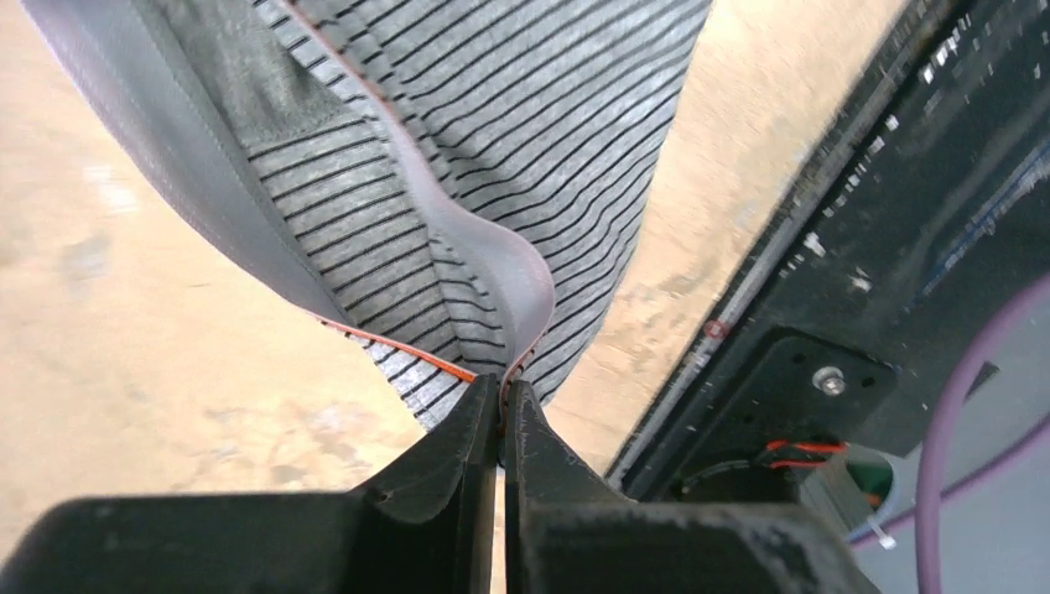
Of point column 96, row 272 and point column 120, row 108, point column 96, row 272 is lower.
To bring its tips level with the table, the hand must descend 9 cm.
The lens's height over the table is 20 cm.
